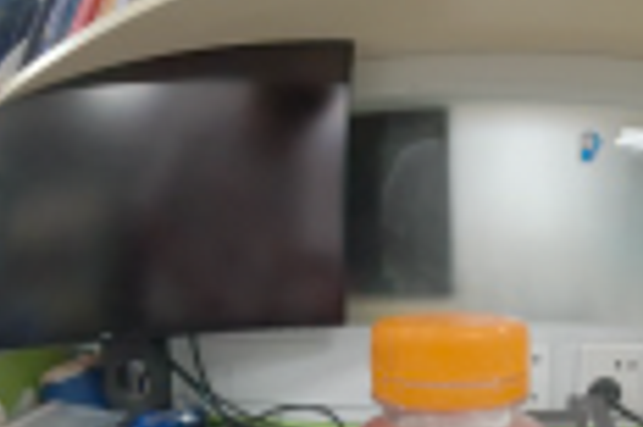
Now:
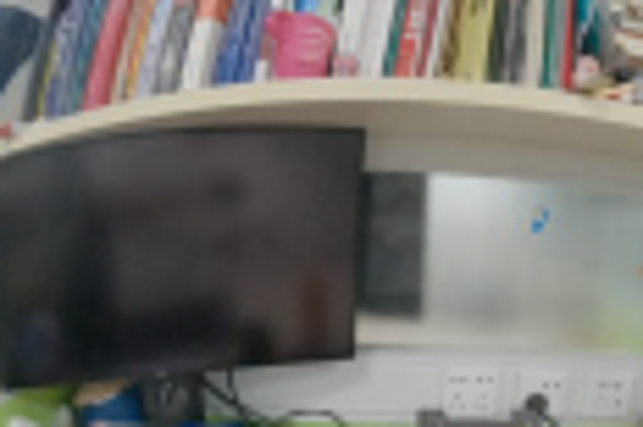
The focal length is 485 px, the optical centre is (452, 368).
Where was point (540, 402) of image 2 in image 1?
[609, 387]
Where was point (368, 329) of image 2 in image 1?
[373, 296]
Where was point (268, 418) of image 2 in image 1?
[247, 413]
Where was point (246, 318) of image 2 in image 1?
[204, 267]
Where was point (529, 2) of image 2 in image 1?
out of view
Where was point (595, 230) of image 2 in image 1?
out of view
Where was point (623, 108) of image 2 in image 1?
out of view
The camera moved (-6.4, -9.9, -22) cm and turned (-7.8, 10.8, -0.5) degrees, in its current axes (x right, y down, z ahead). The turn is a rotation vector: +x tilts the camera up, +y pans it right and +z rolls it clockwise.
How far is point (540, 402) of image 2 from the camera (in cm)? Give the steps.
Same point in image 1: (609, 387)
Lens distortion: too large to triangulate
Depth ≈ 74.4 cm
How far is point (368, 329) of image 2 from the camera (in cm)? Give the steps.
Same point in image 1: (373, 296)
Lens distortion: small
Corrected for the turn = (373, 296) rotated by (7.8, -10.8, 0.5) degrees = (272, 220)
Disparity in y = 220 - 329 = -109 px
Pixels from centre = 220 - 368 = -148 px
Depth = (focal length × move down - pixels from centre × move ahead) / disparity = (485 × (-9.9) - (-148) × (-22)) / (-109) = (-4801.5 - 3256) / (-109) = -8057.5 / (-109) = 73.9 cm
